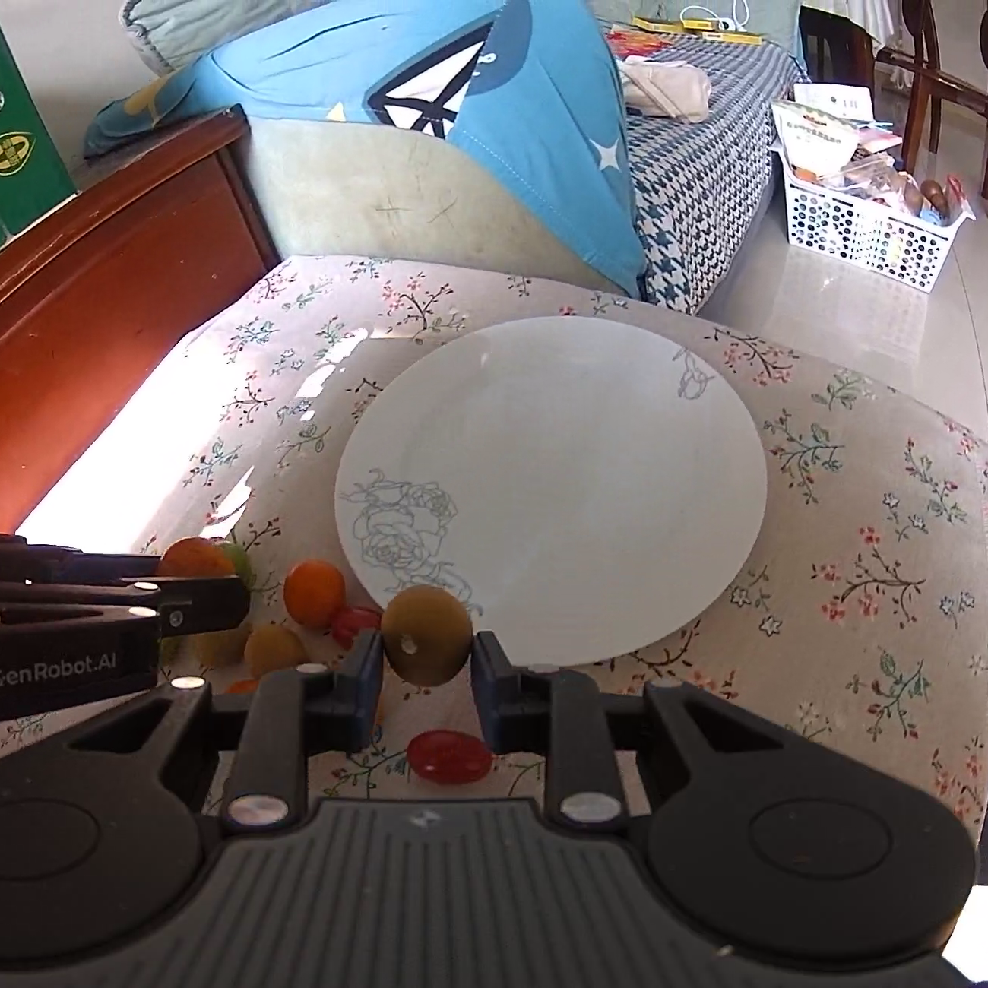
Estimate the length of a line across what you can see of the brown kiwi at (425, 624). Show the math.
Physical size: about 2.7 cm
Edges: (418, 585), (438, 686)
Size in pixels = sqrt((438 - 418)^2 + (686 - 585)^2) = 103 px
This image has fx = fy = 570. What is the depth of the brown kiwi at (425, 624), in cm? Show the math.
Distance from the camera = focal length * physical size / size in pixels = 570 * 2.7 / 103 = 14.9 cm
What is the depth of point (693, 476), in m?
0.236
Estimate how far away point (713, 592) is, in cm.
19.6
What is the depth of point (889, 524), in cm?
20.1
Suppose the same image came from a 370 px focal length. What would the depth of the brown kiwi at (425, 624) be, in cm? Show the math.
Distance from the camera = focal length * physical size / size in pixels = 370 * 2.7 / 103 = 9.7 cm
